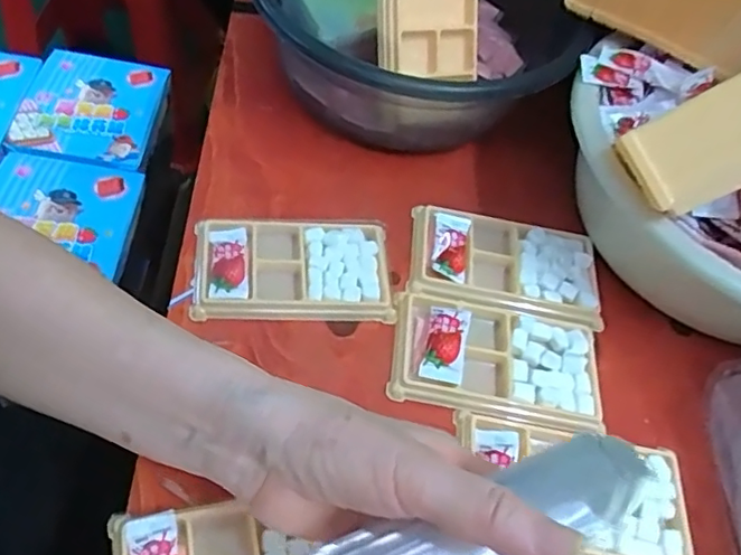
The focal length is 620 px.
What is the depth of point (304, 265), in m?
0.43
